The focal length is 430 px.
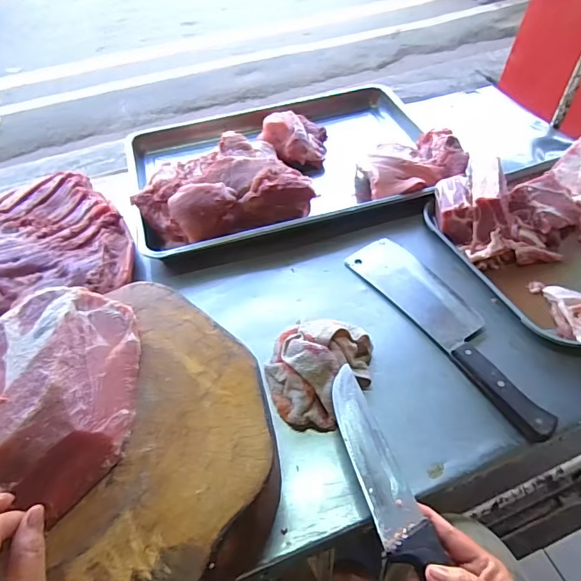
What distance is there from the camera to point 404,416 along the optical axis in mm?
529

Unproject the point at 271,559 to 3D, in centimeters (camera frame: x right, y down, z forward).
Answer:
(-1.9, 27.1, 43.6)

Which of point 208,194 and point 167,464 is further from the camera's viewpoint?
point 208,194

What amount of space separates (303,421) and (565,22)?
5.439ft

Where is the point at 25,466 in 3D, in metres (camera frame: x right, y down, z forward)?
(-0.215, 0.142, 0.349)

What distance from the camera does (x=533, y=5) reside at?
1.512 metres

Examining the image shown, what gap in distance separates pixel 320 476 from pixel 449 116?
93.1 centimetres

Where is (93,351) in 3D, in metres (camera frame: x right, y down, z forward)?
(-0.198, 0.061, 0.432)

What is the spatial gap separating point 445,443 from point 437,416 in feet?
0.111

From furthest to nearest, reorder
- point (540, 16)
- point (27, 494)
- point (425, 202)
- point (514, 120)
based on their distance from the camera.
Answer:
point (540, 16)
point (514, 120)
point (425, 202)
point (27, 494)

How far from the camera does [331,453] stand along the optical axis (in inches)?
19.99

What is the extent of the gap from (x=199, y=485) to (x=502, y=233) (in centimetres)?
55.3

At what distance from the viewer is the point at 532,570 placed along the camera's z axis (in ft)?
3.270

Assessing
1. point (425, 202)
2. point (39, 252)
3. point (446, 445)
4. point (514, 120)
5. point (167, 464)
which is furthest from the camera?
point (514, 120)

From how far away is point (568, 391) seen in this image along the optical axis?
0.545 m

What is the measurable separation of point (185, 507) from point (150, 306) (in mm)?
240

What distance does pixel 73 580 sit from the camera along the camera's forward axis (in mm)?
346

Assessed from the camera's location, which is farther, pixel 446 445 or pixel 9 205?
pixel 9 205

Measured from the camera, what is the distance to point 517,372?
0.554 meters

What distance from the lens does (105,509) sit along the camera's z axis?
0.381 meters

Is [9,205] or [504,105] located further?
[504,105]

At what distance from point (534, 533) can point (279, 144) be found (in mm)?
1089

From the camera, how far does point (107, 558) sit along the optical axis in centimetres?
35.6
